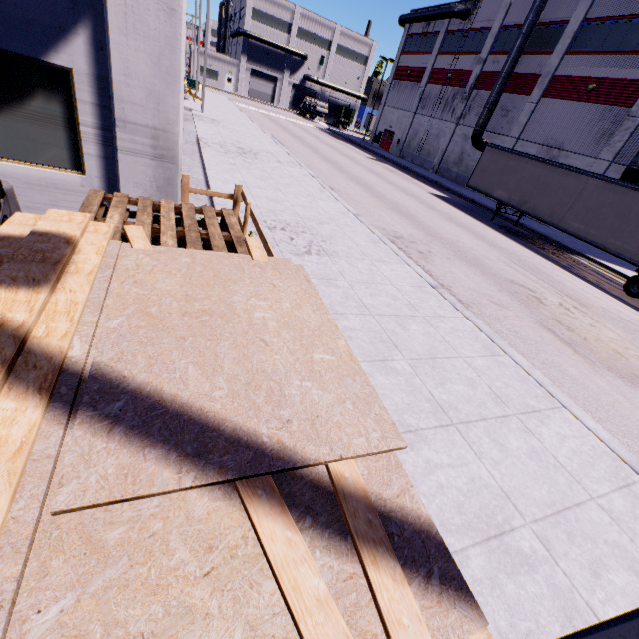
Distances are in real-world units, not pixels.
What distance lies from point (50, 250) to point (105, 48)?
4.37 metres

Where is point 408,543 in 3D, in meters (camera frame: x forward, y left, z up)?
(1.34, -0.38, -0.94)

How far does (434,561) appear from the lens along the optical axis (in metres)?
1.32

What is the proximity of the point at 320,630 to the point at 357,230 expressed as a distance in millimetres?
10135

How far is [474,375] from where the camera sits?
5379mm

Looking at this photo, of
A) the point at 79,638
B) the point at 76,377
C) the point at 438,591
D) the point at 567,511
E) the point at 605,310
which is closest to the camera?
the point at 79,638

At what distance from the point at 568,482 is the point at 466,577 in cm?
221

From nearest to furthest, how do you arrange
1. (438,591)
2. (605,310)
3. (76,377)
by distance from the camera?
(438,591), (76,377), (605,310)

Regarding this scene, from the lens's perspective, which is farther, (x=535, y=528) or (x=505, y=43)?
(x=505, y=43)

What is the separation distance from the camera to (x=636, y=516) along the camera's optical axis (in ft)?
12.7

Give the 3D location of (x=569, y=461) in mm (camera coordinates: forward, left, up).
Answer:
(4328, -3388, -1927)

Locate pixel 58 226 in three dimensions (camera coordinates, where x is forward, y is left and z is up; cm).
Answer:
(243, 198, 71)

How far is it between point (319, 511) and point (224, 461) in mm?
458

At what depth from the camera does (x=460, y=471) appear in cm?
371

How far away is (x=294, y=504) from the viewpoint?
4.42ft

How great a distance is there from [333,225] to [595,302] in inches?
407

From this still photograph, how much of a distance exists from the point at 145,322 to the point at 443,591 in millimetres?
1949

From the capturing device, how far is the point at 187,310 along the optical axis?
6.89ft

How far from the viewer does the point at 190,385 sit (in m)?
1.62

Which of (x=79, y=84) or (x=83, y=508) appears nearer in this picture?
(x=83, y=508)

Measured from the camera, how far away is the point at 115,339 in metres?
1.73

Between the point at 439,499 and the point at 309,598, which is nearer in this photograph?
the point at 309,598

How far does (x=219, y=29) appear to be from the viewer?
79.1 meters
